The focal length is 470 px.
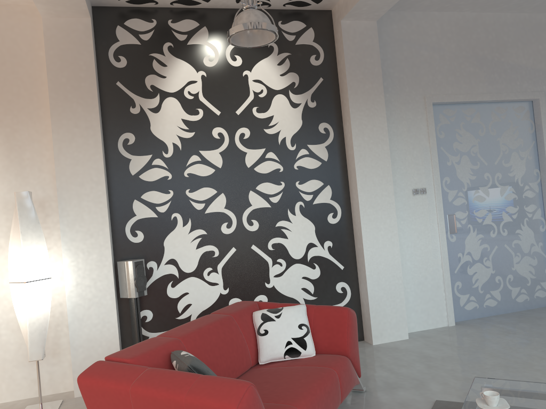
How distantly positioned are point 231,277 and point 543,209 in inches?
152

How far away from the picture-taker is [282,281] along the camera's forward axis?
4.75 meters

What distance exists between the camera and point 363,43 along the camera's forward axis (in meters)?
4.86

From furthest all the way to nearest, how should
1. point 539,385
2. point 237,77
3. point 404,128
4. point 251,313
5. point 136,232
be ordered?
point 404,128, point 237,77, point 136,232, point 251,313, point 539,385

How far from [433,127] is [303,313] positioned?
9.50ft

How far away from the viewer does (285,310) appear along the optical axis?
3.43 metres

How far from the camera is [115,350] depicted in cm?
415

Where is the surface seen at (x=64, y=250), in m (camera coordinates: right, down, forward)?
(-1.80, 0.39, 4.08)

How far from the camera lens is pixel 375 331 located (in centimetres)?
475

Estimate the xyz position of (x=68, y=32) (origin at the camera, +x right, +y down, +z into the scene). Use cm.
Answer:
(-180, -152, 416)

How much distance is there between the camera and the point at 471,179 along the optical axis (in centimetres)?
545

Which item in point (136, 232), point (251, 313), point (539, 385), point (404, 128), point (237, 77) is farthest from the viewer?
point (404, 128)

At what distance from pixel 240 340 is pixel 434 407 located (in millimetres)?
1378

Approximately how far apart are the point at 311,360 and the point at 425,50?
375cm

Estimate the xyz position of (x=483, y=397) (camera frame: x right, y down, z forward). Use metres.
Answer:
(1.10, 1.01, 2.47)

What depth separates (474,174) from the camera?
5458 millimetres

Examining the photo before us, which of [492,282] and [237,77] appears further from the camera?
[492,282]

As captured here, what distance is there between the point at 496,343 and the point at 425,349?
0.65m

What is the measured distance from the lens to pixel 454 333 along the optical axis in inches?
193

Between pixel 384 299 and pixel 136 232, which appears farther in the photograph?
pixel 384 299

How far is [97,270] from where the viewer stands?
4135mm

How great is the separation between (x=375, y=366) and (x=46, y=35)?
160 inches
